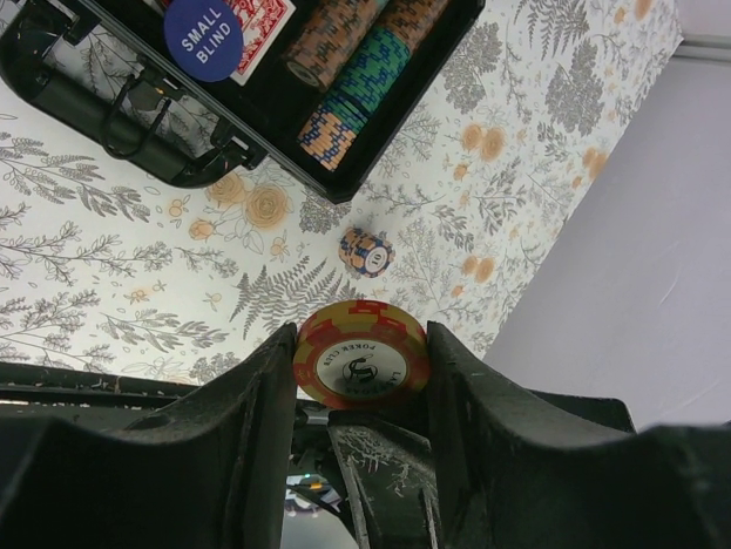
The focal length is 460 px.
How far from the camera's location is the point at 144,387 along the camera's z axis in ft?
1.31

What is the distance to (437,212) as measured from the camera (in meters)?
0.53

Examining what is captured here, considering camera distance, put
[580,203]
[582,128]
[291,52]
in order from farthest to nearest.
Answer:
[580,203] > [582,128] > [291,52]

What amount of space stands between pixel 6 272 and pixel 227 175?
0.16 m

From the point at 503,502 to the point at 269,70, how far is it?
320 mm

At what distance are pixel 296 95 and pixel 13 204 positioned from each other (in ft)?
0.65

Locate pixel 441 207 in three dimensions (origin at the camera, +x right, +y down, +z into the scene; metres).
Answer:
(0.088, -0.078, 0.531)

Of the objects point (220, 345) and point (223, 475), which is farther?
point (220, 345)

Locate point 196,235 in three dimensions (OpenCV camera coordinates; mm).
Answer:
(-134, -31, 365)

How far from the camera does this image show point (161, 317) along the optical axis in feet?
1.24

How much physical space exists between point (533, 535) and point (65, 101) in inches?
12.09

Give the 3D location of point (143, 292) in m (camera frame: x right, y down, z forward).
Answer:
(-0.174, 0.014, 0.359)

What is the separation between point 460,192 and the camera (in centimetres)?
53.9

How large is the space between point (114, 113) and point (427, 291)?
403mm

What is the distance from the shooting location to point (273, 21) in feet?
1.00

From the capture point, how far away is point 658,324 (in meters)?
0.66

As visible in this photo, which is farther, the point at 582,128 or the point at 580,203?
the point at 580,203

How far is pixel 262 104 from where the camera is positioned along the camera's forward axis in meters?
0.33

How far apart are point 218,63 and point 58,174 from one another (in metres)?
0.12

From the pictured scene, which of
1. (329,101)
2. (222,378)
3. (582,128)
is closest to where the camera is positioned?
(222,378)

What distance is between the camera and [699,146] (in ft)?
2.26

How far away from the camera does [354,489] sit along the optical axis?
0.477 ft

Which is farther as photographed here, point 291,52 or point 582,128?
point 582,128
